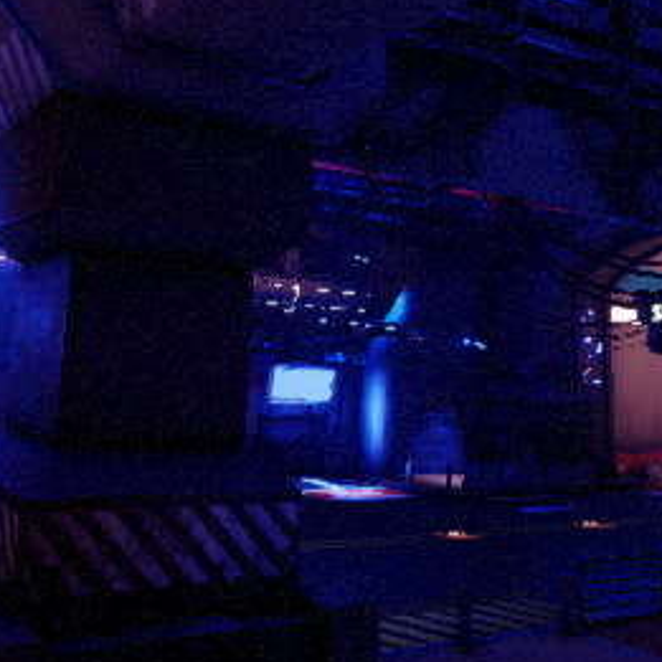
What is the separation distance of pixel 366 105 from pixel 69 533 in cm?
545

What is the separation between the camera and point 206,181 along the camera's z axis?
8.21m

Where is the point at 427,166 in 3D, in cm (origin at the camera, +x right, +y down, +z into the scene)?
(174, -313, 1516)

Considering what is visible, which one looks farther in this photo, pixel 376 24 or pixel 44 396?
pixel 44 396

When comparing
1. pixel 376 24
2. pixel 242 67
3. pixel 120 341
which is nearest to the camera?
pixel 376 24

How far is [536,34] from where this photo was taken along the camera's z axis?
11139 millimetres

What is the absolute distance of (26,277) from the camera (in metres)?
9.14

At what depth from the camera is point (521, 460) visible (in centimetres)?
3722

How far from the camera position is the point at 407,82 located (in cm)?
1489

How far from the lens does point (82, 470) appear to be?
7736 millimetres

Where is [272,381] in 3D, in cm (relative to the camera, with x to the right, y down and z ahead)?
(-272, 201, 3638)

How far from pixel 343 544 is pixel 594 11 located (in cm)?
1711

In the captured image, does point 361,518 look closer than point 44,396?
No

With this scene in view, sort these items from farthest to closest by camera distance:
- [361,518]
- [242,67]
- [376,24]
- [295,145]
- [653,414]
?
[653,414] → [361,518] → [295,145] → [242,67] → [376,24]

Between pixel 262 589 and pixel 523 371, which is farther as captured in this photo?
pixel 523 371

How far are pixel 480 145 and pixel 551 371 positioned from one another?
25872 millimetres

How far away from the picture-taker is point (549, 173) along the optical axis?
17.1 meters

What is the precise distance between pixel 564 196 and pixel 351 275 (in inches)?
1186

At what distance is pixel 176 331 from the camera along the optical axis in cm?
856

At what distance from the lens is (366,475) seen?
124 feet

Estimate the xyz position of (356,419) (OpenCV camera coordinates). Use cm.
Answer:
(95, 385, 3972)

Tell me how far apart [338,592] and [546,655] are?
892 centimetres

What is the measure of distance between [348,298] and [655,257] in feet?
50.3
